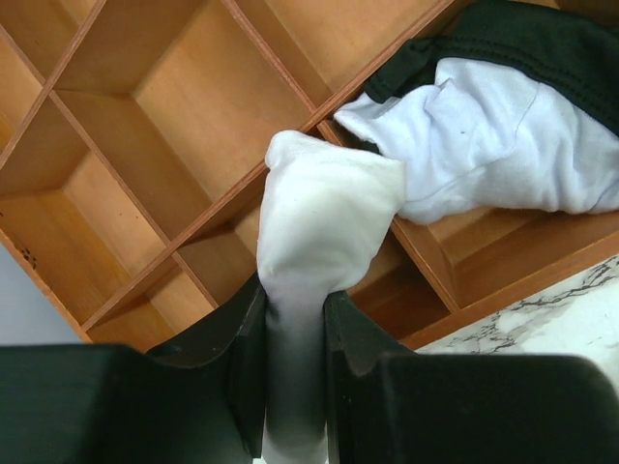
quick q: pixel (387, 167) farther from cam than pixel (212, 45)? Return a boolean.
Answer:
false
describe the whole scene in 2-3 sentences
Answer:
Two dark gripper fingers come in from the bottom of the view, holding a bunched white cloth. Behind it is a brown organizer divided into rectangular compartments, tilted in the frame and mostly empty, with white and dark fabric stuffed in at the upper right. A bit of white surface with grey marbling shows at the lower right.
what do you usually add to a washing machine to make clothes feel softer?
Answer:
Fabric softener
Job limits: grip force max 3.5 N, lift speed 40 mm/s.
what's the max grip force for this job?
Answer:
The max grip force is 3.5 N.
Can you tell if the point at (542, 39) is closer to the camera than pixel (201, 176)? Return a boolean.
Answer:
true
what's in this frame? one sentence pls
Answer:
A dark two-fingered gripper pinches a piece of white fabric above a brown compartmented organizer, which has white and dark cloth in one section.
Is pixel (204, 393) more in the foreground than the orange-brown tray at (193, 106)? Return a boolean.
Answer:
true
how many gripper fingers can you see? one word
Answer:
Two
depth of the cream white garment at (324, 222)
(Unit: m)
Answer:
The depth is 0.112 m.
